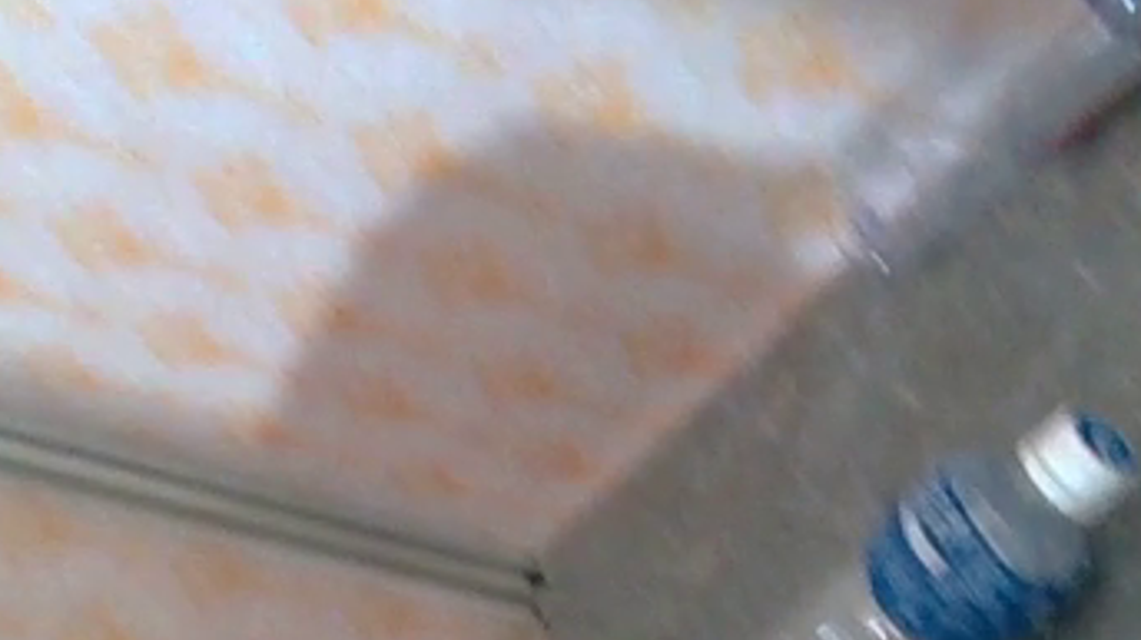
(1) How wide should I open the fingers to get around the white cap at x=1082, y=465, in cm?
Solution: 3.5
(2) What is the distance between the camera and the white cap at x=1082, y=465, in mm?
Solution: 414
